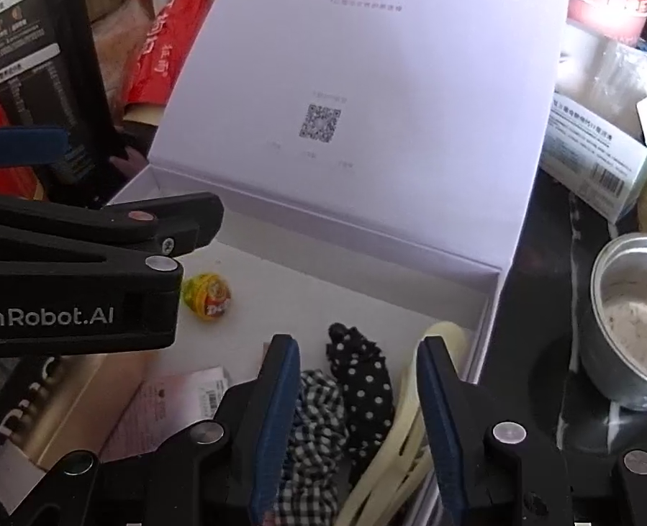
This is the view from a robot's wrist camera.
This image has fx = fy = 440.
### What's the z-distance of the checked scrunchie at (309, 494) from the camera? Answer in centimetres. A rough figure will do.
16 centimetres

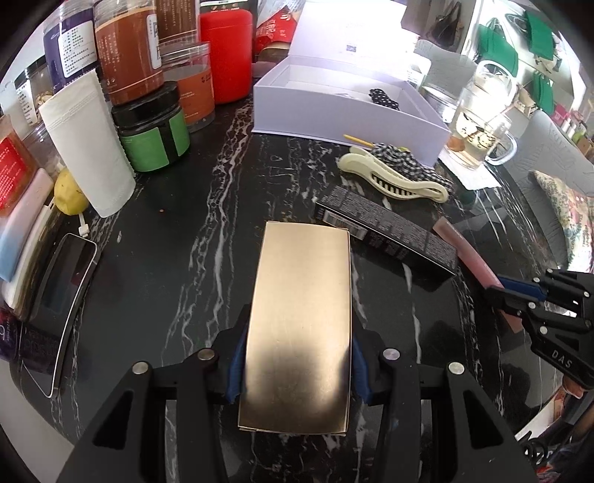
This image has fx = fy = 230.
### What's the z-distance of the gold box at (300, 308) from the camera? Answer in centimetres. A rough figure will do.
10 centimetres

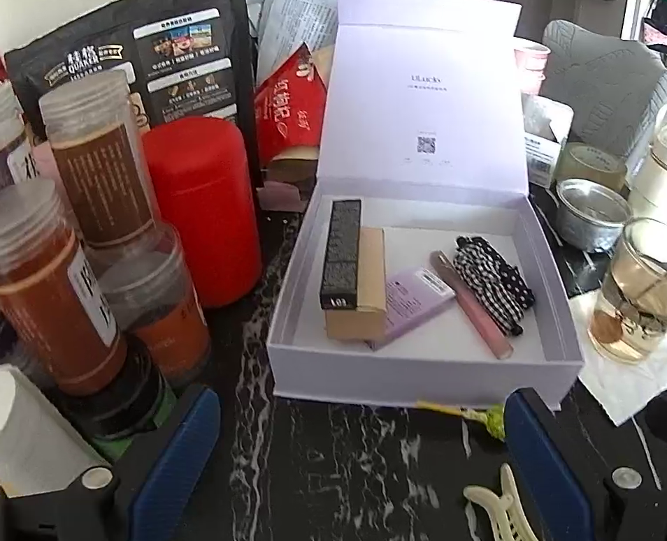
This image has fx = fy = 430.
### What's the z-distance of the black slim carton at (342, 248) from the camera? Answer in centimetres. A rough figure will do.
32 centimetres

